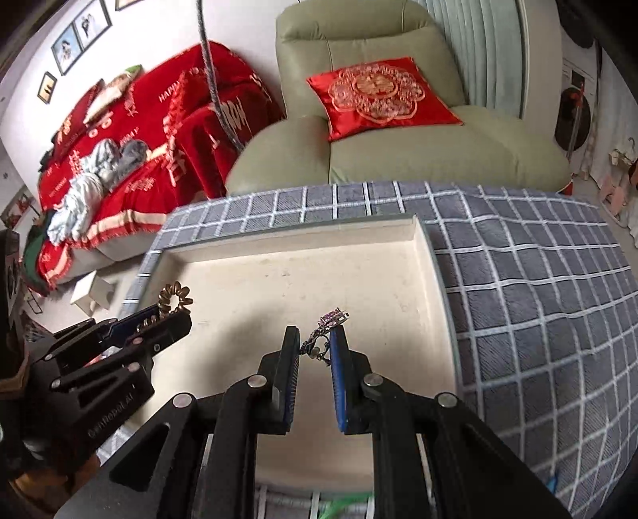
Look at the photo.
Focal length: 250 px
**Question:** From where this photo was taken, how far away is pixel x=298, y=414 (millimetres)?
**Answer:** 156

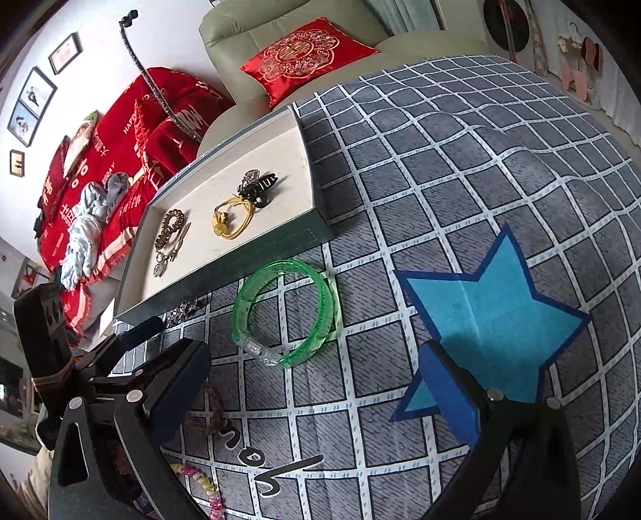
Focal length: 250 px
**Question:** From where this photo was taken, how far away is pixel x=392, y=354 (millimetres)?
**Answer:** 126

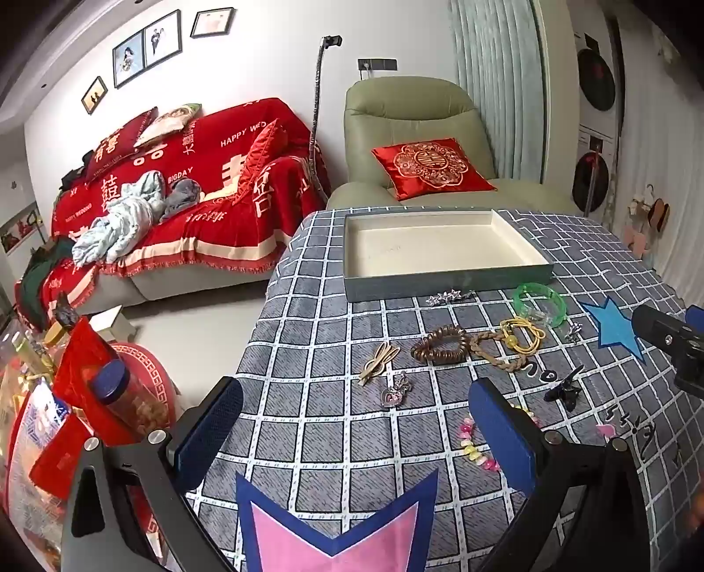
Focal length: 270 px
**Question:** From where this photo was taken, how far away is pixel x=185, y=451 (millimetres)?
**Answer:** 58

